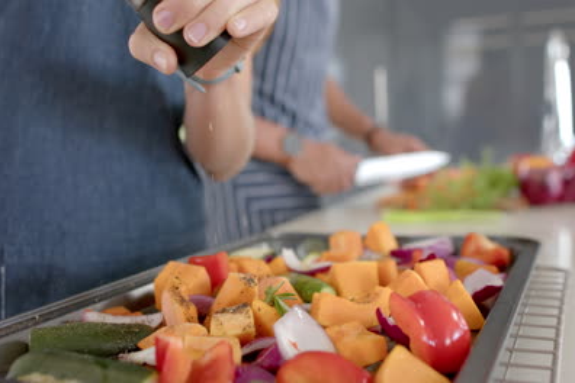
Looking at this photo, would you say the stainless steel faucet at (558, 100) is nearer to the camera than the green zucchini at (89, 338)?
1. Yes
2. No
2. No
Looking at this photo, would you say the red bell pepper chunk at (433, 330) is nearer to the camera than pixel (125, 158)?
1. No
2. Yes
2. Yes
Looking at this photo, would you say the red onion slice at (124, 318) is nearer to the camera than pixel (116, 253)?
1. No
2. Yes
2. Yes
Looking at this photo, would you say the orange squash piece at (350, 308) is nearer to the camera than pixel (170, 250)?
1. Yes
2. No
1. Yes
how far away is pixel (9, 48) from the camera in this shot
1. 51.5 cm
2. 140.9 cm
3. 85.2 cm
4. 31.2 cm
3. 85.2 cm
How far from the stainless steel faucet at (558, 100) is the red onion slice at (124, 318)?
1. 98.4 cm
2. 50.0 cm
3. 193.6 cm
3. 193.6 cm
